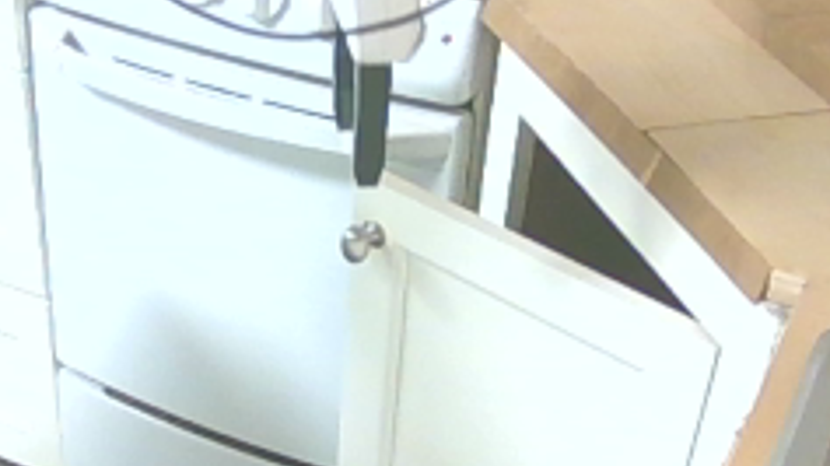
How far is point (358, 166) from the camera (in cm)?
92.6
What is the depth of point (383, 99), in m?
0.894
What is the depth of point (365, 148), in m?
0.917
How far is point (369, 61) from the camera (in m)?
0.872
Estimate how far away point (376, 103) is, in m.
0.895
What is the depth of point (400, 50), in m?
0.836
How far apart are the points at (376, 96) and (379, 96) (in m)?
0.002
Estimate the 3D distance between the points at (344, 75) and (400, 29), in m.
0.160
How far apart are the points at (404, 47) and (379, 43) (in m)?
0.016
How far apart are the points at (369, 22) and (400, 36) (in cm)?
2.1
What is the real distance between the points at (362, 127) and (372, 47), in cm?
8.4
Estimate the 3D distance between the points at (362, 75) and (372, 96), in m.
0.017
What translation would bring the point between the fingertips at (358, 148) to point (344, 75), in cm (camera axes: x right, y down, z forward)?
-1.0, -5.4, 1.3
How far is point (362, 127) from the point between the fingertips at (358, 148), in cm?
6.5
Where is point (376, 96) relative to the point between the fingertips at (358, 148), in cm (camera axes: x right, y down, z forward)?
0.9, -2.2, -7.9
